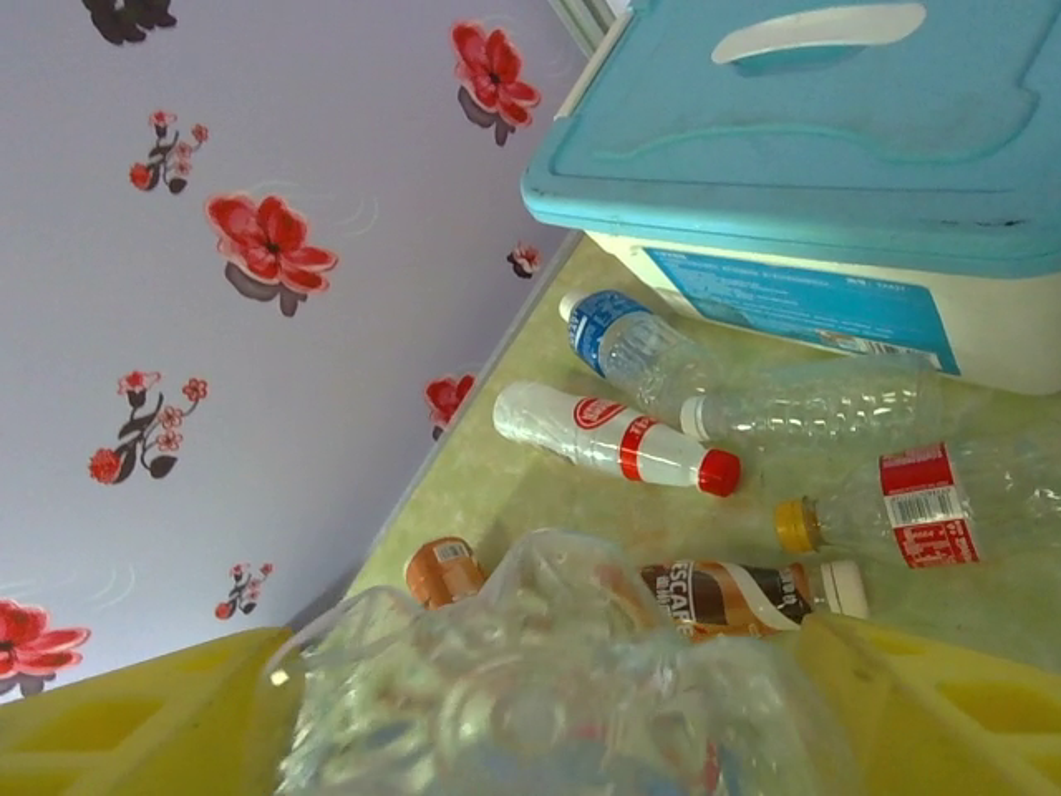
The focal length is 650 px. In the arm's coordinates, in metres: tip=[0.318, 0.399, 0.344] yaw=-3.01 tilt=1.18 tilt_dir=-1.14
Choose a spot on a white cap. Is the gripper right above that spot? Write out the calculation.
White cap: at (846, 592)
Going straight down, the gripper lands at: (833, 760)
Gap right in the picture ≈ -0.010 m (measured in the arm's xy plane; from this camera angle, the point appears right of the landing spot)
Gap up in the picture ≈ 0.096 m
Picture right, in the arm's axes = (cos(yaw), sin(yaw)) = (cos(-3.01), sin(-3.01)) = (-0.991, -0.131)
Picture up, in the arm's axes = (-sin(yaw), cos(yaw)) = (0.131, -0.991)
Move = gap right × picture right + gap up × picture up = -0.010 × (-0.991, -0.131) + 0.096 × (0.131, -0.991) = (0.022, -0.094) m
Goal = tip + move = (0.318, 0.399) + (0.022, -0.094) = (0.340, 0.305) m
Distance to move = √(0.022² + (-0.094)²) = 0.097 m
Lined up (within 0.02 m)? 0.097 ≥ 0.02, so no
